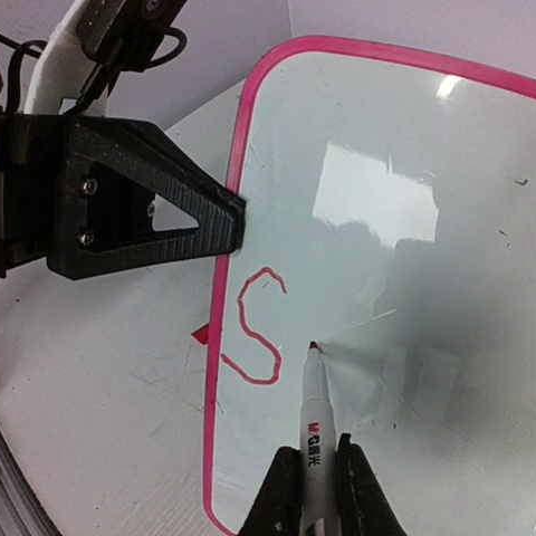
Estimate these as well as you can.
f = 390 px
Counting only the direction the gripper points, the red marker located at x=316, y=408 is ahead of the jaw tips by 14 mm.
